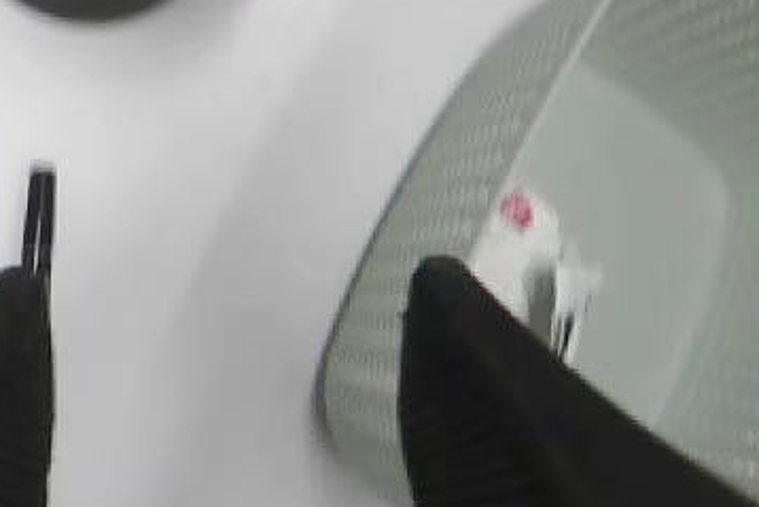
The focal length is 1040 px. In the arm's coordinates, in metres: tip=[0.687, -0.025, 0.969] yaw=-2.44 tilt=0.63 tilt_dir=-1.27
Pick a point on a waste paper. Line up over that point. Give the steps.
Waste paper: at (541, 266)
Going straight down, the gripper lands at: (39, 300)
Offset right in the image ~ 0.166 m
Offset up in the image ~ 0.009 m
Image right, in the arm's axes = (cos(yaw), sin(yaw)) = (cos(-2.44), sin(-2.44)) = (-0.764, -0.645)
Image up, in the arm's axes = (-sin(yaw), cos(yaw)) = (0.645, -0.764)
Move = offset right * image right + offset up * image up = 0.166 * (-0.764, -0.645) + 0.009 * (0.645, -0.764) = (-0.121, -0.114) m
Goal = tip + move = (0.687, -0.025) + (-0.121, -0.114) = (0.566, -0.139) m
Length of the move = sqrt((-0.121)**2 + (-0.114)**2) = 0.166 m
Lined up already (within 0.02 m)? 0.166 >= 0.02, so no
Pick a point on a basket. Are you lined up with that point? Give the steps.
Basket: at (666, 221)
Going straight down, the gripper lands at: (39, 300)
Offset right in the image ~ 0.231 m
Offset up in the image ~ 0.025 m
Image right, in the arm's axes = (cos(yaw), sin(yaw)) = (cos(-2.44), sin(-2.44)) = (-0.764, -0.645)
Image up, in the arm's axes = (-sin(yaw), cos(yaw)) = (0.645, -0.764)
Move = offset right * image right + offset up * image up = 0.231 * (-0.764, -0.645) + 0.025 * (0.645, -0.764) = (-0.160, -0.168) m
Goal = tip + move = (0.687, -0.025) + (-0.160, -0.168) = (0.527, -0.193) m
Length of the move = sqrt((-0.160)**2 + (-0.168)**2) = 0.232 m
Lined up (within 0.02 m)? 0.232 >= 0.02, so no
